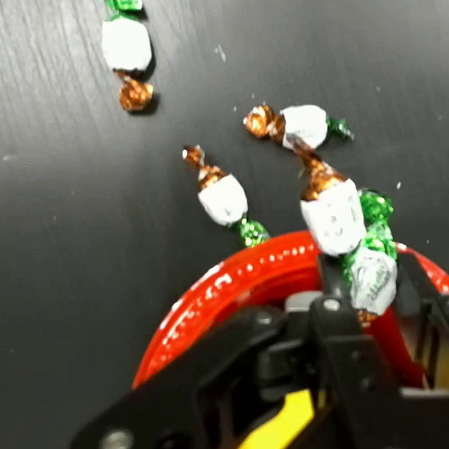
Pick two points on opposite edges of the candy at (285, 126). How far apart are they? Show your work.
Actual size ≈ 5.3 cm
Endpoints: (244, 126), (347, 127)
Apparent size = √((347 − 244)² + (127 − 126)²) = 103 px
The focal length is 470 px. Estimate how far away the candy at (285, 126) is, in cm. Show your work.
Depth = focal length × actual size / apparent size = 470 × 5.3 / 103 = 24.2 cm
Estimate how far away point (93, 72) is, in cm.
23.2
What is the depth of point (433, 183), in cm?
26.5
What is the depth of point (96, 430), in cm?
8.4
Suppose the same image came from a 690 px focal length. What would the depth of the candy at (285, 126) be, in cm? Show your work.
Depth = focal length × actual size / apparent size = 690 × 5.3 / 103 = 35.5 cm
